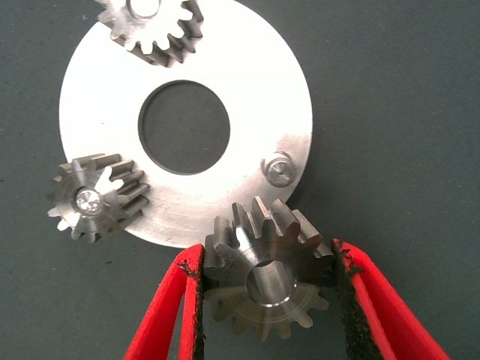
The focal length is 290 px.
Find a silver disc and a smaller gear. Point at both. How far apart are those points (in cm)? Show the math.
Silver disc: pixel (244, 61), depth ≈ 15.4 cm
Smaller gear: pixel (97, 198), depth ≈ 13.9 cm
Difference across the image ≈ 10.1 cm
Depth difference = 15.4 − 13.9 = 1.5 cm
Distance = √(difference across the image² + depth difference²) = √(10.1² + 1.5²) = 10.2 cm
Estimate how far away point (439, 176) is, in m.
0.170
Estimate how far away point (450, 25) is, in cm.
15.4
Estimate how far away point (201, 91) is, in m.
0.159
